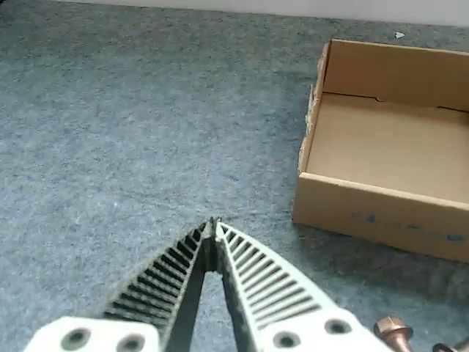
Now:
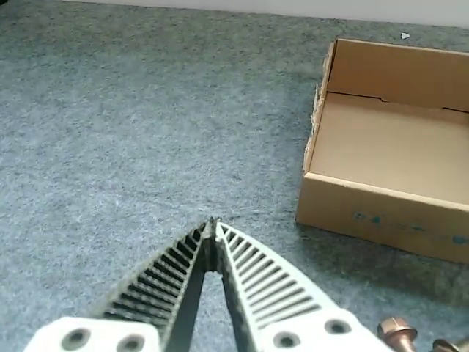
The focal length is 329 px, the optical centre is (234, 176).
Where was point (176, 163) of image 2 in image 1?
[174, 164]
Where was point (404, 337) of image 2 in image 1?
[399, 336]
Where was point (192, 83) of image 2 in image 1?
[189, 84]
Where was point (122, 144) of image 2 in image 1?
[119, 145]
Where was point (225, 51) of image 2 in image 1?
[221, 51]
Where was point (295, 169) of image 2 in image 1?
[292, 169]
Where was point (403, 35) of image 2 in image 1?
[397, 34]
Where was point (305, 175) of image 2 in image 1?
[300, 175]
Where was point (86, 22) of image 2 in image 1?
[82, 23]
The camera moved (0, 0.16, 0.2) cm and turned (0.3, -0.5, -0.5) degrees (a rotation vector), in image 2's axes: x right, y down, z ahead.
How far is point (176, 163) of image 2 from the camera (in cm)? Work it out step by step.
In image 1: (174, 164)
Lens distortion: small
With the camera's turn undone = (174, 164) rotated by (-0.3, 0.5, 0.5) degrees = (177, 165)
Parallax in y = 165 - 163 = 2 px, too small to triangulate
Estimated depth ≈ 26.5 cm
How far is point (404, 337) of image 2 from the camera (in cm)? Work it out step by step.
In image 1: (399, 336)
Lens distortion: small
With the camera's turn undone = (399, 336) rotated by (-0.3, 0.5, 0.5) degrees = (402, 340)
Parallax in y = 340 - 337 = 3 px, too small to triangulate
Estimated depth ≈ 16.6 cm
